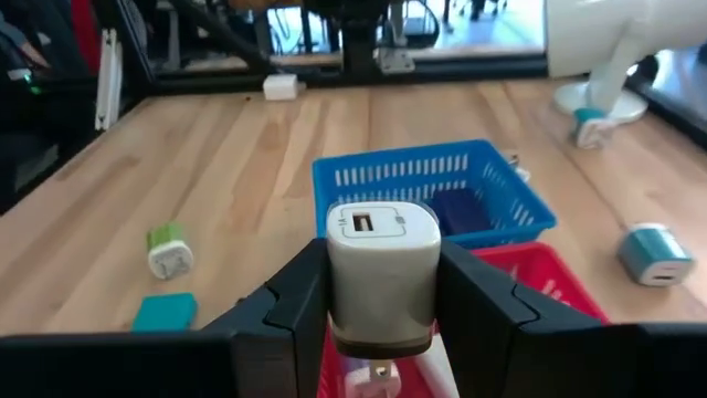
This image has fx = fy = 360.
Align with the blue basket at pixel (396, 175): left or right?
Right.
How far does the hand need to go straight ahead to be even with the blue basket?
20.7 cm.
